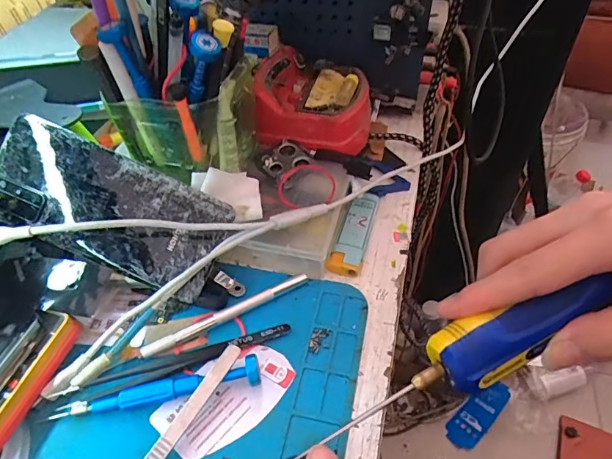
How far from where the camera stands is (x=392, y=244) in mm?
331

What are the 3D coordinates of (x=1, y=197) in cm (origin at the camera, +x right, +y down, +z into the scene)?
(-19.5, -2.1, 28.6)

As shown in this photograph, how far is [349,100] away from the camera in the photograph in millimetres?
360

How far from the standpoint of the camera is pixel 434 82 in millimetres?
333

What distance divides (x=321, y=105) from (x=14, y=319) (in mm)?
258

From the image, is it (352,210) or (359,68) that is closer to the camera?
(352,210)

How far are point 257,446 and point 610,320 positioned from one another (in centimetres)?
18.5

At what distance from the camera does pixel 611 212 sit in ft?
0.698

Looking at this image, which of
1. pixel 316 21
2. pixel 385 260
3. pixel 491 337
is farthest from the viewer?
pixel 316 21

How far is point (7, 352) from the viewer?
25.3cm

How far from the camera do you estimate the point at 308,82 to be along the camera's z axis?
37.8cm

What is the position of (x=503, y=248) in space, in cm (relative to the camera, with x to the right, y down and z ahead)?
(11.0, 1.0, 24.8)

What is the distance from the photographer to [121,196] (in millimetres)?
287

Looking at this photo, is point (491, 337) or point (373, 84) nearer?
point (491, 337)

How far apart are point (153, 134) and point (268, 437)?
20.0 cm

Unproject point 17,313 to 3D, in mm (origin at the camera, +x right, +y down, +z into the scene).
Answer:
(-174, 51, 268)

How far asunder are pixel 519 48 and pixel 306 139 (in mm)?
406

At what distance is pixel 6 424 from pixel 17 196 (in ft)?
0.448

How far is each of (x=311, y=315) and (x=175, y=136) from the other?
147 millimetres

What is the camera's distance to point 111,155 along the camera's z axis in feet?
0.953

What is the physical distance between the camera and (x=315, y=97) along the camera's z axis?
0.369 m

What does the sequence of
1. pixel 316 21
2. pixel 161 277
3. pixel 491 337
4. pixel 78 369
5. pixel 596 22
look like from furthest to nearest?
pixel 596 22 → pixel 316 21 → pixel 161 277 → pixel 78 369 → pixel 491 337

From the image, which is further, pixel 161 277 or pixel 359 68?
pixel 359 68
